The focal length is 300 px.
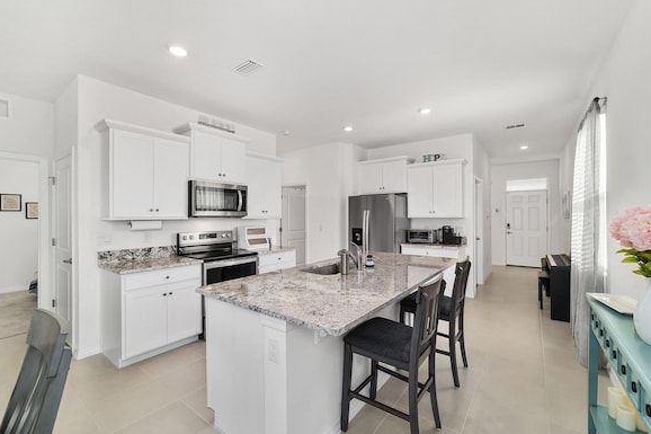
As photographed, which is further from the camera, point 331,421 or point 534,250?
point 534,250

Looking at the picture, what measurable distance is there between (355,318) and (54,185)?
411cm

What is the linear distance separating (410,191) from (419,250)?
42.1 inches

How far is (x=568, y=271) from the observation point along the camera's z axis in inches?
153

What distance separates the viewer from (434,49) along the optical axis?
2460 millimetres

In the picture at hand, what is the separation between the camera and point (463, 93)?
3338 mm

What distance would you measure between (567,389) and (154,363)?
11.8 ft

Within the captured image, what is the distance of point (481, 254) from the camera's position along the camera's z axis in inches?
228

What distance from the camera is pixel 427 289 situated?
1.62 meters

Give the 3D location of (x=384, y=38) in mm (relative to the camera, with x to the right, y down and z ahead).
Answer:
(471, -1412, 2331)

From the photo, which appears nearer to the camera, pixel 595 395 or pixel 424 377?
pixel 595 395

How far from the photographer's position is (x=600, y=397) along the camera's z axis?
230 centimetres

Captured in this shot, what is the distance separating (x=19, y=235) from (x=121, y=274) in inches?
190

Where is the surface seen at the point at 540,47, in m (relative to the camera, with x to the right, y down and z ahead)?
(1.80, -1.41, 2.44)

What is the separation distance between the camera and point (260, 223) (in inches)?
187

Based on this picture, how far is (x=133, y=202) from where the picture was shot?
3040 mm

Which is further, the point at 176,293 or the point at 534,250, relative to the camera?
the point at 534,250

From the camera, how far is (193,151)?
3475mm

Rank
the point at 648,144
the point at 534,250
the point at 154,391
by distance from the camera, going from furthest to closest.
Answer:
1. the point at 534,250
2. the point at 154,391
3. the point at 648,144

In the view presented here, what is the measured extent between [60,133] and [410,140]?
5053 mm

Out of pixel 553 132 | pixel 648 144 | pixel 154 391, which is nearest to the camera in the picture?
pixel 648 144

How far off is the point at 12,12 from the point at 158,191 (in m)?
1.65

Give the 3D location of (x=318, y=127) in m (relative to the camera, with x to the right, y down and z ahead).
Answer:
(-0.11, -1.41, 4.68)
